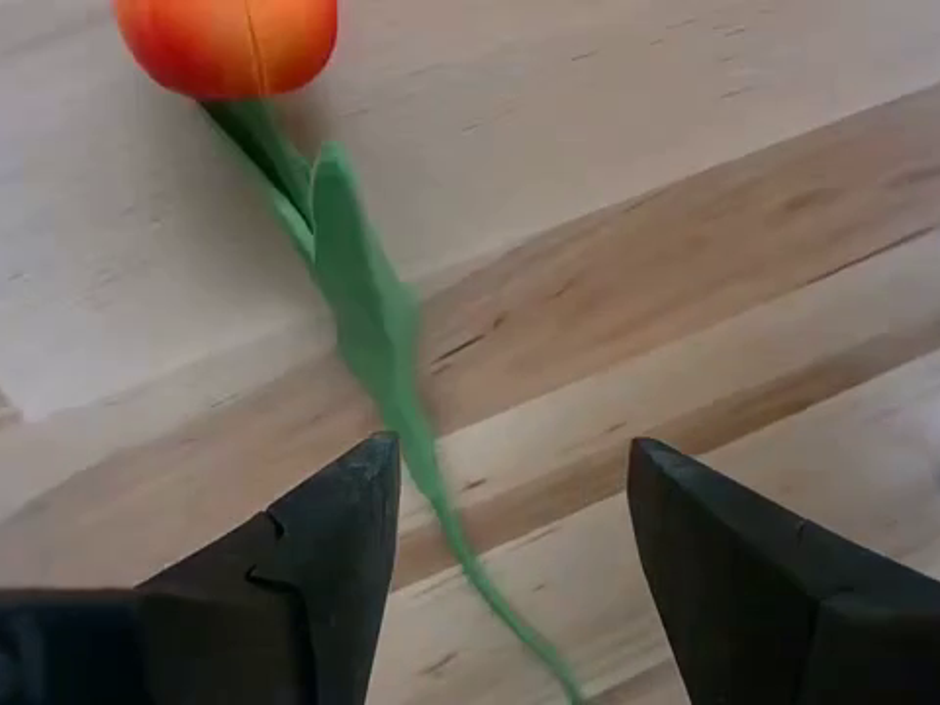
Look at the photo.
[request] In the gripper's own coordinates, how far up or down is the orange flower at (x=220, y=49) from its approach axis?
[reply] up by 6.7 cm
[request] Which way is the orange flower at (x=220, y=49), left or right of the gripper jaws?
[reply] left
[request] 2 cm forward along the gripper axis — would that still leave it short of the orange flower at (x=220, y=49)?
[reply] nope
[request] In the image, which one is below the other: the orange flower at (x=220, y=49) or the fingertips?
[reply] the fingertips
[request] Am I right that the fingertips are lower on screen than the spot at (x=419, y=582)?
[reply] nope
